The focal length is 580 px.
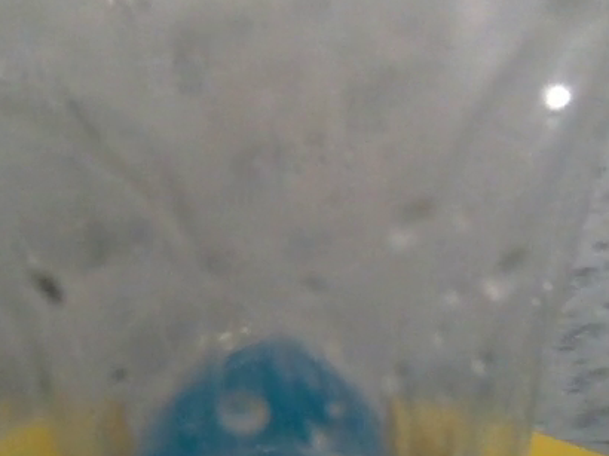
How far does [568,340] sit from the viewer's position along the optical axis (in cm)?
56.9

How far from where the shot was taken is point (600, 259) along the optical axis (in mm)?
493

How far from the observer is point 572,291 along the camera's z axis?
0.518 m

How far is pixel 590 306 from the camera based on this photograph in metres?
0.537

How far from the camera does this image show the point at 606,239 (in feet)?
1.566

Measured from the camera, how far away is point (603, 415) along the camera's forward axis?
68.4 centimetres

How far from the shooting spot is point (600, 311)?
0.543 m
